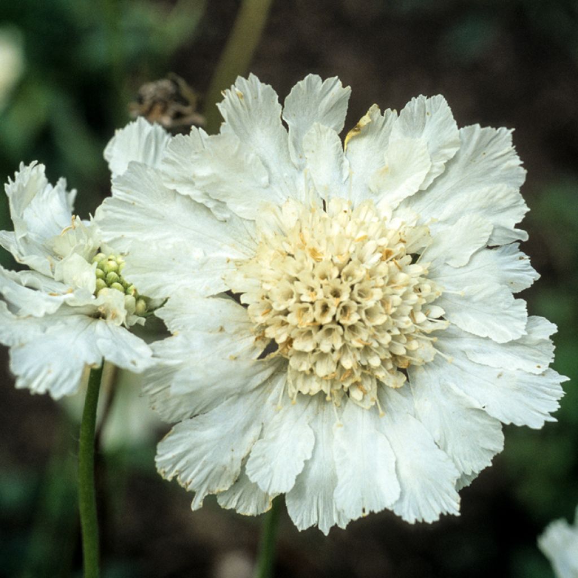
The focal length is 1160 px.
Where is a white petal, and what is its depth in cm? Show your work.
Location: (170, 236)
Endpoints: (105, 200), (231, 268)
Span in the image = sqrt((231 - 105)**2 + (268 - 200)**2) = 143 px
True span ~ 2.1 cm
Distance = focal length * true span / span in the image = 1160 * 2.1 / 143 = 17.0 cm
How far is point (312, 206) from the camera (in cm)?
17.6
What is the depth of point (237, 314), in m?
0.171
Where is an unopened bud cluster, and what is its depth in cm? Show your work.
Location: (117, 281)
Endpoints: (95, 255), (145, 312)
Span in the image = sqrt((145 - 95)**2 + (312 - 255)**2) = 76 px
True span ~ 1.1 cm
Distance = focal length * true span / span in the image = 1160 * 1.1 / 76 = 16.8 cm
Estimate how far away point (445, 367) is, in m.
0.175
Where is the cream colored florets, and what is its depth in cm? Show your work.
Location: (341, 297)
Endpoints: (271, 208), (403, 382)
Span in the image = sqrt((403 - 271)**2 + (382 - 208)**2) = 218 px
True span ~ 3.2 cm
Distance = focal length * true span / span in the image = 1160 * 3.2 / 218 = 17.0 cm
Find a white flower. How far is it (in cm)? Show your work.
Location: (333, 301)
Endpoints: (219, 106), (458, 509)
Span in the image = sqrt((458 - 219)**2 + (509 - 106)**2) = 469 px
True span ~ 6.9 cm
Distance = focal length * true span / span in the image = 1160 * 6.9 / 469 = 17.1 cm
